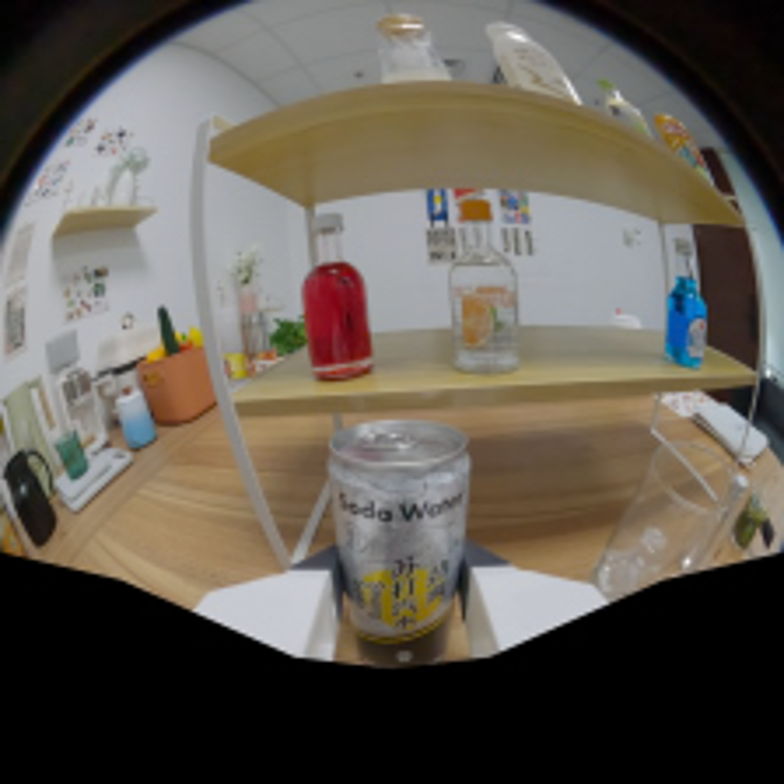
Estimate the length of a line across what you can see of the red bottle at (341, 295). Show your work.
Real span ~ 3.6 cm
Endpoints: (302, 300), (365, 293)
Apparent span = sqrt((365 - 302)**2 + (300 - 293)**2) = 63 px
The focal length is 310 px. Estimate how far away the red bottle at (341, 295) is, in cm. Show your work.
Distance = focal length * real span / apparent span = 310 * 3.6 / 63 = 17.7 cm
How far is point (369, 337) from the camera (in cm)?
18.2
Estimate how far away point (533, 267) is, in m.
1.721
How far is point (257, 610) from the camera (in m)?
0.065
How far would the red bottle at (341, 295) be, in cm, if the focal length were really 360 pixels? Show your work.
Distance = focal length * real span / apparent span = 360 * 3.6 / 63 = 20.6 cm
